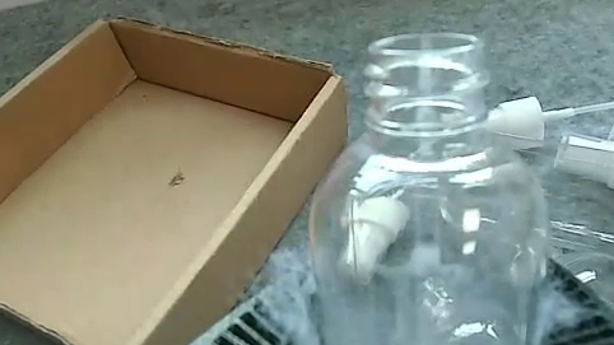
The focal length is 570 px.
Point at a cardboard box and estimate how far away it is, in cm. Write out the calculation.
Location: (121, 194)
Opposite edges: (23, 319), (215, 41)
Span in pixels = √((215 − 23)² + (319 − 41)²) = 338 px
Physical span ≈ 15.8 cm
Depth = focal length × physical span ÷ span in pixels = 570 × 15.8 ÷ 338 = 26.6 cm
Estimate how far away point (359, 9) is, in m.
0.373
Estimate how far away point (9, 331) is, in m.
0.248
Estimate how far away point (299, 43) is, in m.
0.357
